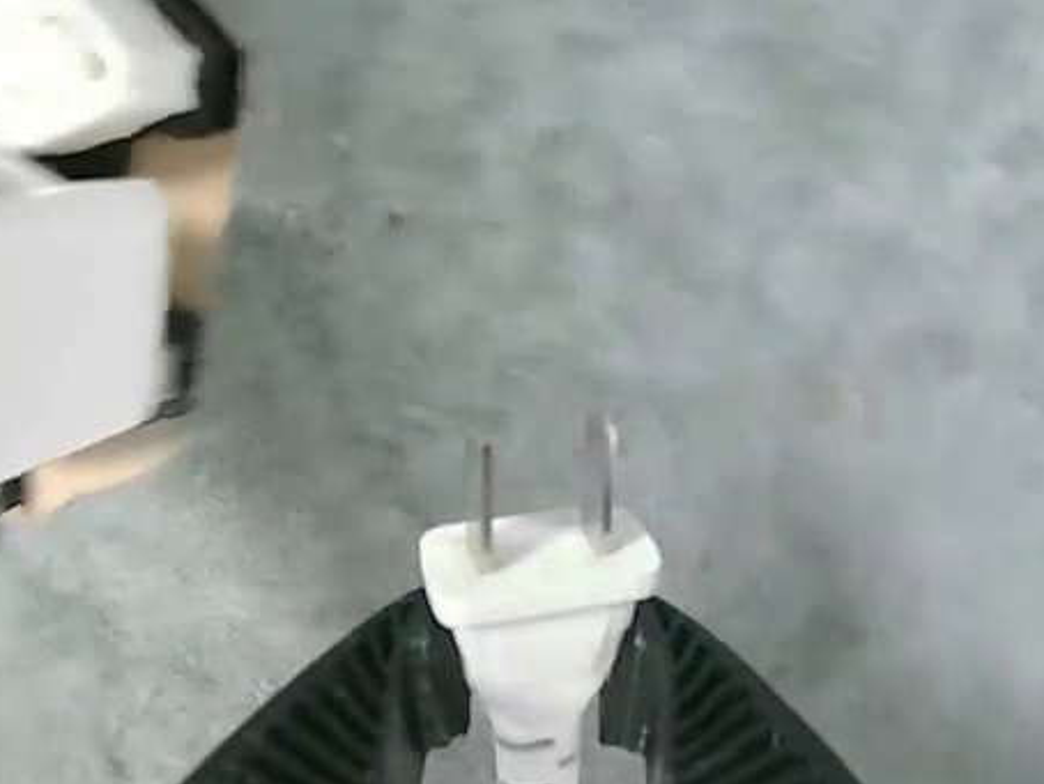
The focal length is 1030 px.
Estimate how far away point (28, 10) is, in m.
0.17
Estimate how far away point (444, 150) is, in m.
0.17
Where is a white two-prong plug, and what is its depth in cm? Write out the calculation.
Location: (534, 594)
Endpoints: (464, 655), (651, 592)
Span in pixels = √((651 - 464)² + (655 - 592)²) = 197 px
Physical span ≈ 2.3 cm
Depth = focal length × physical span / span in pixels = 1030 × 2.3 / 197 = 12.0 cm
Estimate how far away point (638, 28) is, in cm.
15.3
